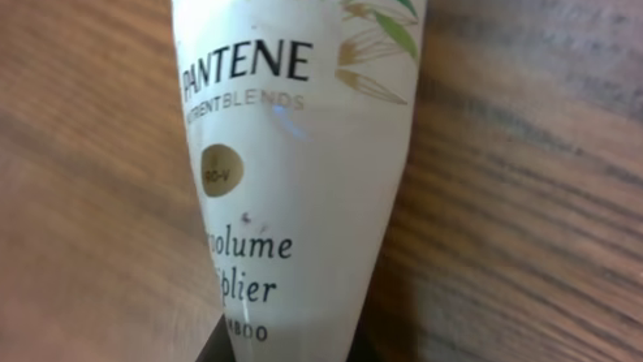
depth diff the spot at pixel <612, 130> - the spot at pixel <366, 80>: 2.0 cm
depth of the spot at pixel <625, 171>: 10.0 cm
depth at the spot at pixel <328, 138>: 7.6 cm
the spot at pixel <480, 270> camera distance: 11.3 cm
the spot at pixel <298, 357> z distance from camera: 6.9 cm
